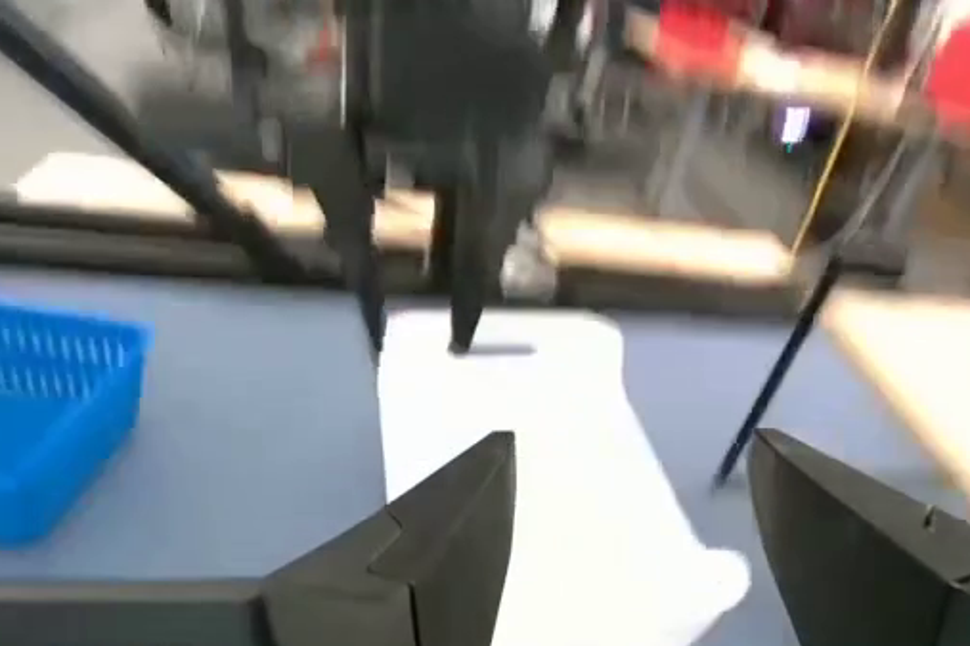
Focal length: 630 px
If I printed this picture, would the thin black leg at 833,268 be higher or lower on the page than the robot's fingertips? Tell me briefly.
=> In the picture, the thin black leg at 833,268 appears higher than the robot's fingertips.
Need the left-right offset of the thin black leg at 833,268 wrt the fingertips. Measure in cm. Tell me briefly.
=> 12.3cm to the right.
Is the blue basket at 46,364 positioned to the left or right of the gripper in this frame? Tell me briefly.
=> Left, judging by the image.
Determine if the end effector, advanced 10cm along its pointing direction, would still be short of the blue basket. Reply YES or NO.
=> YES
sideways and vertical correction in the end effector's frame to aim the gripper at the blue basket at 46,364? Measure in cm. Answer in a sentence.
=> Go 29.4cm to the left and 7.0cm down.
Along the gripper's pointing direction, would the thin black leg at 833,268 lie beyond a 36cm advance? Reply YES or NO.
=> NO
